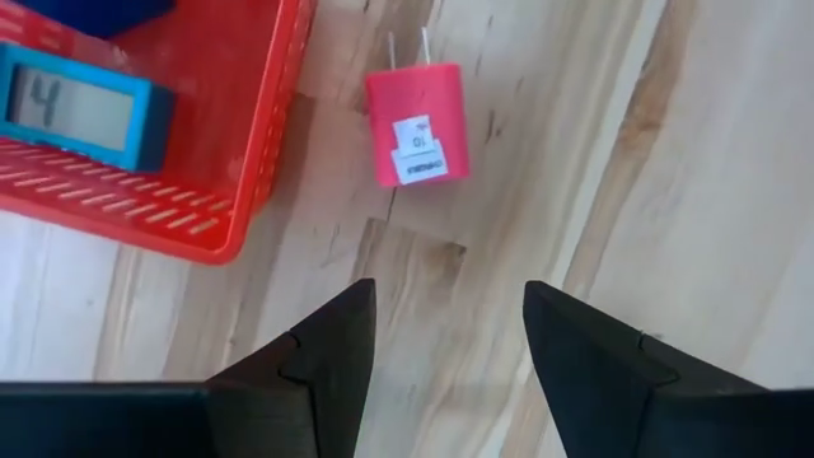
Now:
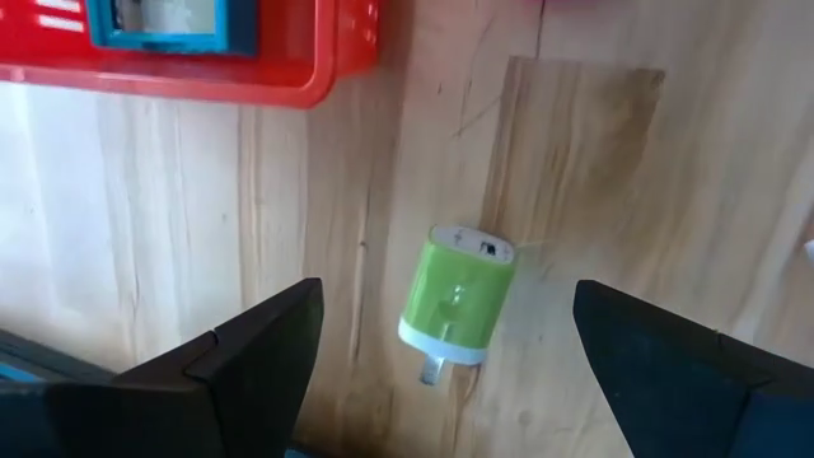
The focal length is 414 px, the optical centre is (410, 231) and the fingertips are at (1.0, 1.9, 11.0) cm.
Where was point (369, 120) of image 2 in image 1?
[254, 241]
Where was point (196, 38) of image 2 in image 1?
[101, 150]
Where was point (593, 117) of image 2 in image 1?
[421, 269]
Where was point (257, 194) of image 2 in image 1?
[132, 286]
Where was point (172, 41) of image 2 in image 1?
[72, 146]
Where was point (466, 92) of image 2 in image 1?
[334, 235]
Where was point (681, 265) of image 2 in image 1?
[469, 379]
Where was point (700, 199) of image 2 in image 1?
[482, 333]
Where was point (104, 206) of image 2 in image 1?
out of view
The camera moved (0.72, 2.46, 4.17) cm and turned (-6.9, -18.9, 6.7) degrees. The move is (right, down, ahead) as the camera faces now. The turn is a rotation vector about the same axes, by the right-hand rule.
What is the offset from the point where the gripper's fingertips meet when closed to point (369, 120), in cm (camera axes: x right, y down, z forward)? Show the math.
In image 1: (254, 241)
Lens distortion: small
With the camera's turn undone = (254, 241) rotated by (6.9, 18.9, -6.7) degrees = (396, 201)
Disparity in y = 201 - 120 = 81 px
Pixels from centre = 201 - 231 = -30 px
Depth = (focal length * move down - pixels from centre * move ahead) / disparity = (414 * 2.46 - (-30) * 4.17) / 81 = (1018.44 - (-125.1)) / 81 = 1143.54 / 81 = 14.1 cm
Right of the camera = (x - centre x) * depth / focal length = (369 - 410) * 14.1 / 414 = -1.4 cm
Down from the camera = (y - centre y) * depth / focal length = (120 - 231) * 14.1 / 414 = -3.8 cm
Offset = (right, down, depth) - fingertips = (-1.4, -3.8, 14.1) - (1.0, 1.9, 11.0) = (-2.4, -5.7, 3.1) cm
Is that point where the fingertips would close? no
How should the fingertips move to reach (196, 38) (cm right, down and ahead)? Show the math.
In image 1: (101, 150)
Lens distortion: small
With the camera's turn undone = (101, 150) rotated by (6.9, 18.9, -6.7) degrees = (264, 139)
Disparity in y = 139 - 38 = 101 px
Pixels from centre = 139 - 231 = -92 px
Depth = (focal length * move down - pixels from centre * move ahead) / disparity = (414 * 2.46 - (-92) * 4.17) / 101 = (1018.44 - (-383.64)) / 101 = 1402.08 / 101 = 13.9 cm
Right of the camera ≈ -7.3 cm
Down from the camera ≈ -6.6 cm
Offset = (right, down, depth) - fingertips = (-7.3, -6.6, 13.9) - (1.0, 1.9, 11.0) = (-8.3, -8.5, 2.9) cm
Is that point where the fingertips would close? no
